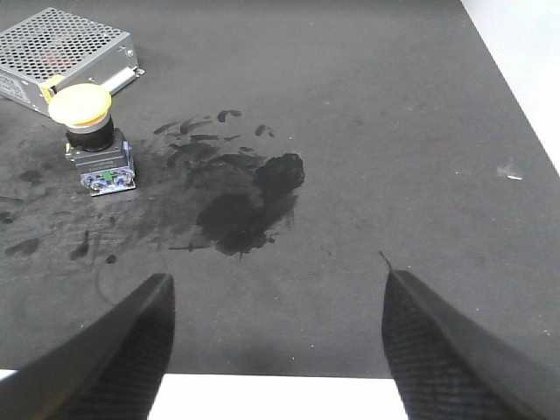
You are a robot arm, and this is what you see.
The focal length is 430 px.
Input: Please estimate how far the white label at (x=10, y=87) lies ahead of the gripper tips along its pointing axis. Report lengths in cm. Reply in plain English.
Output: To be level with the white label at (x=10, y=87), the gripper must still advance 29.8cm.
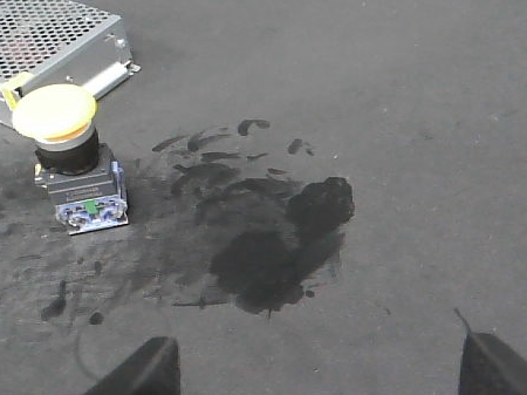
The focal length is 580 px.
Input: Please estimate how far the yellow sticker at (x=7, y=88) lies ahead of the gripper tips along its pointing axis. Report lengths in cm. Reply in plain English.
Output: To be level with the yellow sticker at (x=7, y=88), the gripper must still advance 26.3cm.
